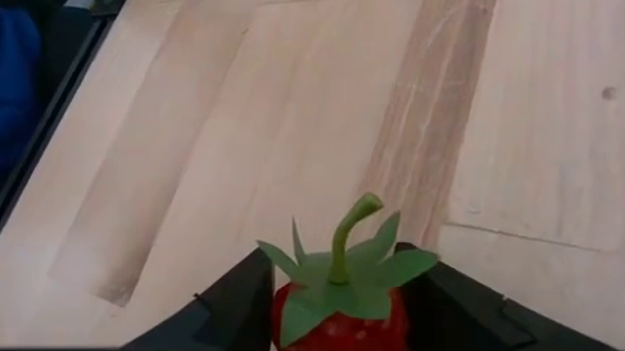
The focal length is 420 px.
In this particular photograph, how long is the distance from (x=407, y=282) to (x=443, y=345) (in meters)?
0.02

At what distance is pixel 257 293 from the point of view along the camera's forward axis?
7.7cm

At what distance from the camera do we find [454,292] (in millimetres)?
76

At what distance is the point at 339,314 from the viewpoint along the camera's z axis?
81 mm

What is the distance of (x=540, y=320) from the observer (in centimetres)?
6.5

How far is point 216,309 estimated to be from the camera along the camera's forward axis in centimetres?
6.8

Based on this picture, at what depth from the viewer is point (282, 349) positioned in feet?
0.28

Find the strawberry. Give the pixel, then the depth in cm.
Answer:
[340,332], 8.0 cm

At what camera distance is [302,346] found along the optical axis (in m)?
0.08

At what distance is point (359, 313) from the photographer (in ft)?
0.26

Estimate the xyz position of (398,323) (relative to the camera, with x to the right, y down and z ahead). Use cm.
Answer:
(1.8, 3.1, 8.5)

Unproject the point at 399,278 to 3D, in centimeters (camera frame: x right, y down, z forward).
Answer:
(1.8, 2.2, 8.7)

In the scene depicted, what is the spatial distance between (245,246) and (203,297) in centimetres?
5.7
